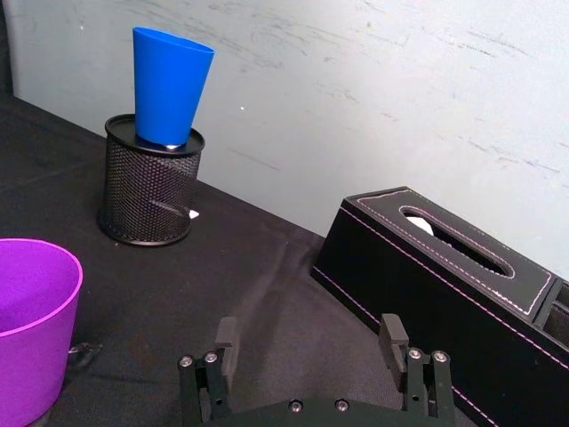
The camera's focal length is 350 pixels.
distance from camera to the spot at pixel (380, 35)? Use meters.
0.571 meters.
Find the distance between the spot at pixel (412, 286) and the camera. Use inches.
11.4 inches.
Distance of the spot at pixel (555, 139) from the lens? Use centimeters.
54.3 centimeters.
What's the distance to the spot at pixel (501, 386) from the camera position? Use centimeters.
25.4 centimeters.
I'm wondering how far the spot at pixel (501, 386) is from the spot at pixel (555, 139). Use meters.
0.462 meters.
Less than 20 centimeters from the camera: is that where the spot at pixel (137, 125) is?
Nope.
